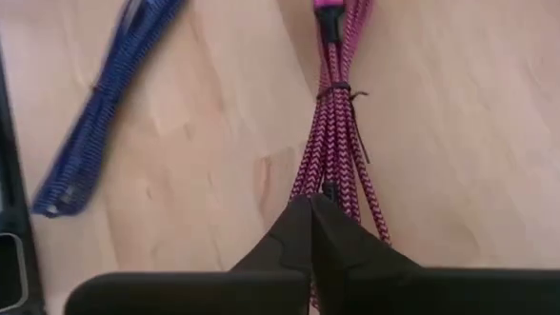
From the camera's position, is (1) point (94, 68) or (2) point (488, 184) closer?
(2) point (488, 184)

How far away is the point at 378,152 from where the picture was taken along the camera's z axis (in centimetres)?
15.2

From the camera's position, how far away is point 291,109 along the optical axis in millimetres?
164

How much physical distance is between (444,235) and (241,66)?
0.134 m

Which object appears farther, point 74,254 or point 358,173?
point 74,254

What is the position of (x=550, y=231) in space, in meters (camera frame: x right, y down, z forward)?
(0.116, 0.032, 0.132)

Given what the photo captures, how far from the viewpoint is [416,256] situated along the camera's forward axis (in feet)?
0.471

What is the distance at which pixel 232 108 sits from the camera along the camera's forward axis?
0.172 metres

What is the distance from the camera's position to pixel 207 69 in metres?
0.178

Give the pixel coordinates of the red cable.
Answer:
[337, 123]

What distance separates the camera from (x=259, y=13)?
0.174 metres

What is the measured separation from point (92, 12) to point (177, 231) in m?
0.156

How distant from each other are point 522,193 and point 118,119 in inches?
8.53

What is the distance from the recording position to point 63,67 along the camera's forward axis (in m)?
0.204

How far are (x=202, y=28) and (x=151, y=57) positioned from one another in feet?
0.119

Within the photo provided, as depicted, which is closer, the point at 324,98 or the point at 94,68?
the point at 324,98

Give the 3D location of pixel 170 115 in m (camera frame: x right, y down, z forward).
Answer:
(-0.064, -0.025, 0.181)

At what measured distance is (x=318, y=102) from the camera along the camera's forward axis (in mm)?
144
